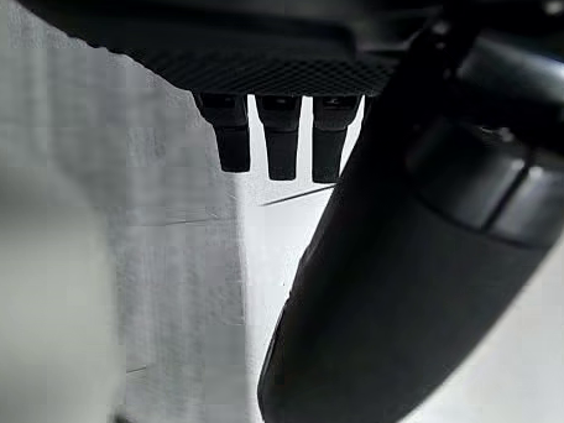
Q: I'd like to know the distance between the point at column 240, row 400 and the point at column 241, row 137. In inches, please. A rough figure will do. Leave out the unit.
A: 25
Q: I'd like to know the distance between the point at column 424, row 349 and the point at column 376, row 72. In inches, please. A rough figure will do. Leave out the unit.
A: 2
Q: I'd like to know the distance between the point at column 9, row 40 and the point at column 365, row 89. In inches, please. A rough figure will do. Leave out the unit.
A: 26
Q: What's the depth of the point at column 365, row 89 in this frame, in inches? A rough figure will do. Leave out the unit.
A: 3
Q: Estimate the distance between the camera and the point at column 240, row 400. In inches, please. A rough figure will do. Leave out the unit.
A: 26
Q: Give me the depth of the point at column 376, row 72. In inches, please. A rough figure will do. Leave out the unit.
A: 3
Q: Farther one, the point at column 9, row 40 or the point at column 241, row 137?
A: point at column 9, row 40
Q: Distance of the point at column 442, row 381 from the lens, in inches? A rough figure will do. Leave out the unit.
A: 3
